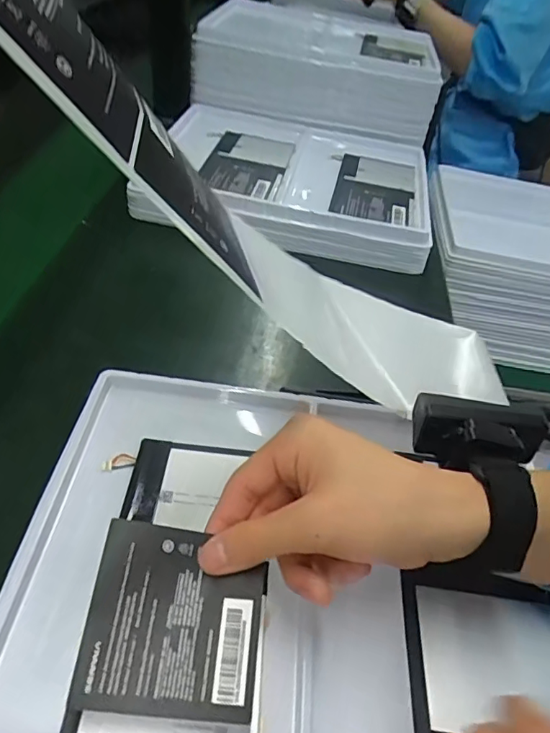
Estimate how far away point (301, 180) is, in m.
0.614
